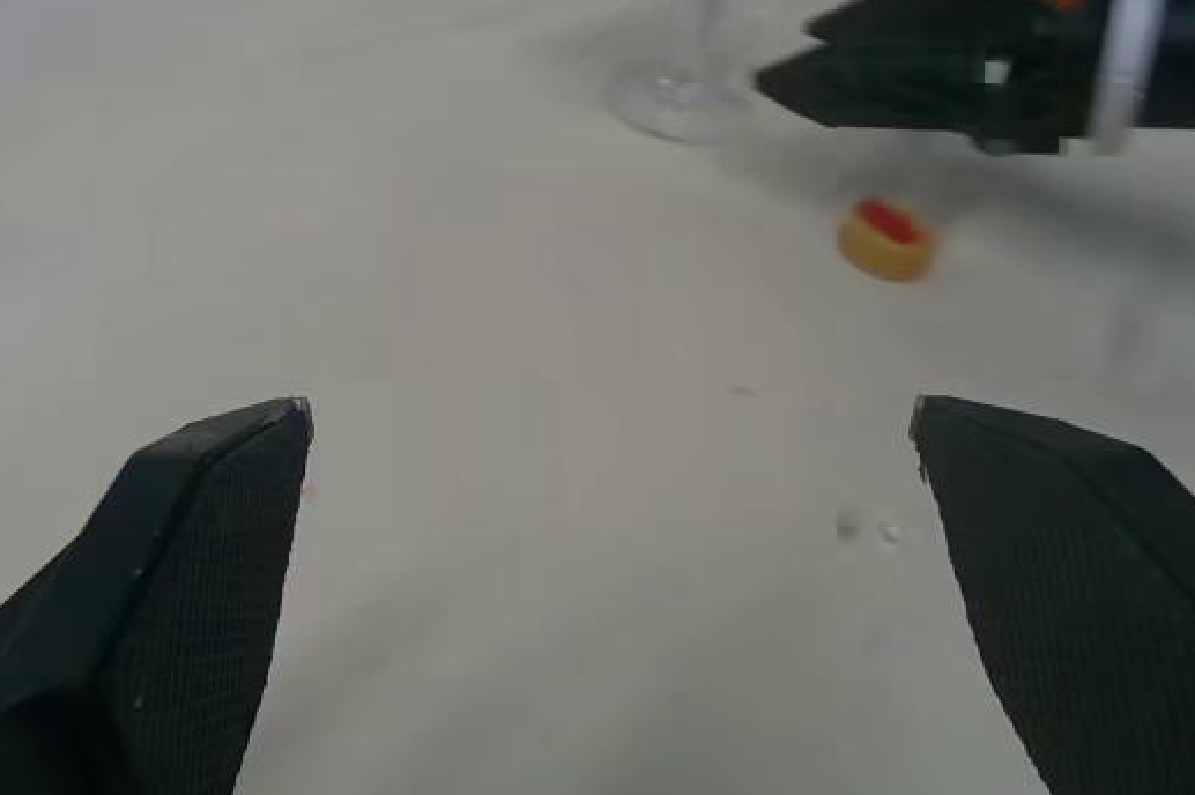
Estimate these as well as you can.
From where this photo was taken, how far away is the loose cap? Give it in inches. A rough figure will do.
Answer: About 12 inches
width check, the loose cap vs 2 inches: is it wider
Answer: No
